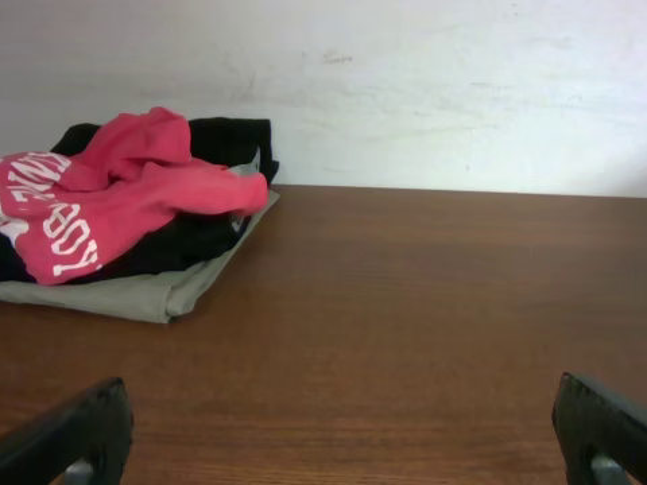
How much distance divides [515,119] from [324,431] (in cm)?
47.7

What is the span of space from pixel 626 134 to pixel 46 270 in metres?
0.685

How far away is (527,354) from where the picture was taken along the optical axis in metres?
0.340

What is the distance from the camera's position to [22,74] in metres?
0.613

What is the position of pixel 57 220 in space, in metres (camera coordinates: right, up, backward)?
(-0.237, 0.020, -0.401)

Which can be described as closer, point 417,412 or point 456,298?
point 417,412

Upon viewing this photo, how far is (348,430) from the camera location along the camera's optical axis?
283 mm

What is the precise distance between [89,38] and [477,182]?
21.81 inches

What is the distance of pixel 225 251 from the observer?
0.430 m

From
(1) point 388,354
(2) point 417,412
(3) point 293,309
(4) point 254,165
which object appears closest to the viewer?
(2) point 417,412

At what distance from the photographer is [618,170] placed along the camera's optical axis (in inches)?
23.04

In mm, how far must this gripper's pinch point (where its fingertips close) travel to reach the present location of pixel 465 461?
211

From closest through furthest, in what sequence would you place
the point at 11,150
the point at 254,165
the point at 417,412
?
the point at 417,412, the point at 254,165, the point at 11,150

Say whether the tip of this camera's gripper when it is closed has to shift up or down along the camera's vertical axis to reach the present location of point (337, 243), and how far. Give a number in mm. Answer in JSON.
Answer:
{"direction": "up", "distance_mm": 33}

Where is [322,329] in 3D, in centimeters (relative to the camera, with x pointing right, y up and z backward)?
(0.0, -7.3, -37.0)

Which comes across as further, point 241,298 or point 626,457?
point 241,298

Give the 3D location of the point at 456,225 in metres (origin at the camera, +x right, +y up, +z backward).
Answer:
(0.163, 0.021, -0.530)

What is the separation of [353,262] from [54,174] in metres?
0.319

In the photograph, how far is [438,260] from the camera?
1.518 feet

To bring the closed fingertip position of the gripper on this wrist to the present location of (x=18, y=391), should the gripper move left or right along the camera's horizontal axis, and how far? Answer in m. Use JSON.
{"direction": "left", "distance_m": 0.218}

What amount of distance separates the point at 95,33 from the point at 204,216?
1.126 ft

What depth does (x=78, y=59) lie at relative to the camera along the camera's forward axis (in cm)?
59.4

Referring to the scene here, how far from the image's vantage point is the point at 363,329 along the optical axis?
1.211 ft

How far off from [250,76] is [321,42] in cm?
10.4

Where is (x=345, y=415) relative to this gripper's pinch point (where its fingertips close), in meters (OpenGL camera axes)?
(0.011, -0.082, -0.198)

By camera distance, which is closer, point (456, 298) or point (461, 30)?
point (456, 298)

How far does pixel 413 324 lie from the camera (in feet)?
1.226
